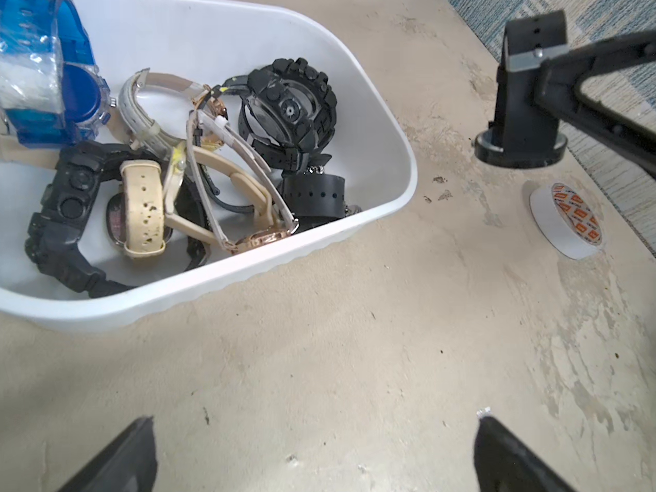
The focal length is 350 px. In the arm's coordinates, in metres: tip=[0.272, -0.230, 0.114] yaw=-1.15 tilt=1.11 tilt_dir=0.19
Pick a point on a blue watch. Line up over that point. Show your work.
Blue watch: pixel (50, 91)
Where the gripper would land: (235, 453)
Error right in the image: about -0.105 m
Error up in the image: about 0.108 m
Image right, in the arm's axes = (cos(yaw), sin(yaw)) = (cos(-1.15), sin(-1.15)) = (0.408, -0.913)
Image up, in the arm's axes = (-sin(yaw), cos(yaw)) = (0.913, 0.408)
Move = error right * image right + error up * image up = -0.105 * (0.408, -0.913) + 0.108 * (0.913, 0.408) = (0.056, 0.140) m
New position = tip + move = (0.272, -0.230) + (0.056, 0.140) = (0.328, -0.090) m
Length of the move = sqrt(0.056^2 + 0.140^2) = 0.151 m
Already lined up (within 0.02 m)? 0.151 >= 0.02, so no
